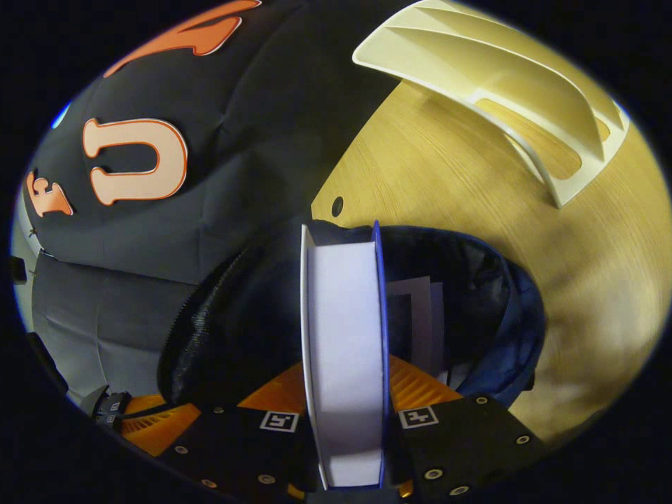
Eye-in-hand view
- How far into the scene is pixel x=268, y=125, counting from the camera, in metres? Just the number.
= 0.369
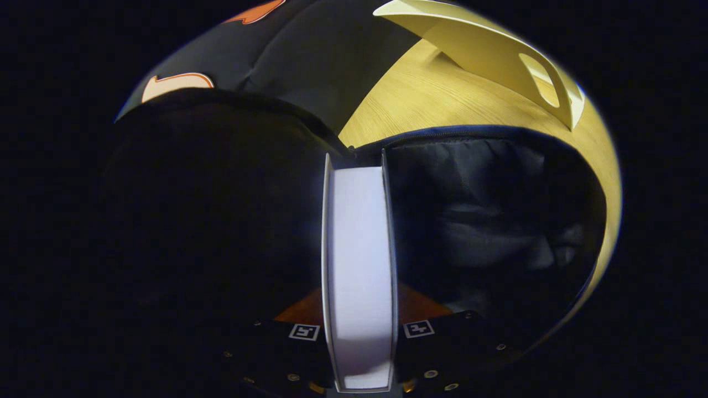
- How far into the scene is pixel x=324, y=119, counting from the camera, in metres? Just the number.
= 0.440
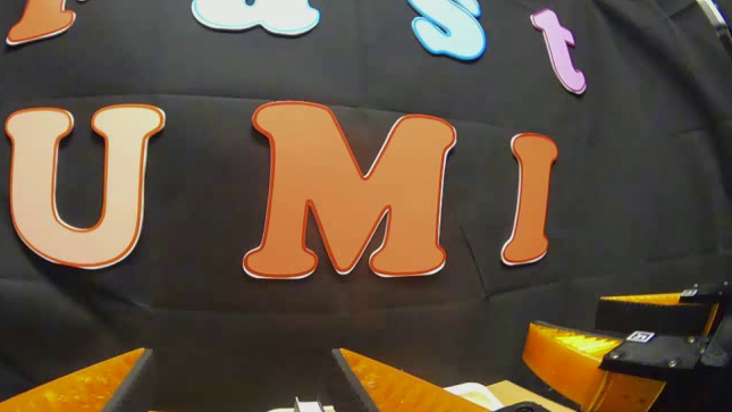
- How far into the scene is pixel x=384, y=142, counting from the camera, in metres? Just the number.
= 0.639
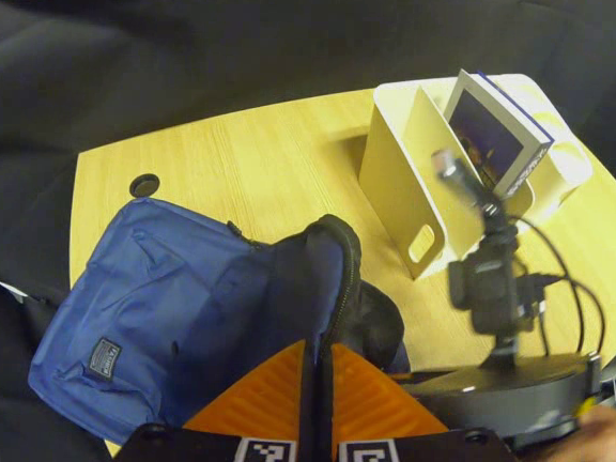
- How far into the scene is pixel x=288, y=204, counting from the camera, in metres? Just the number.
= 0.545
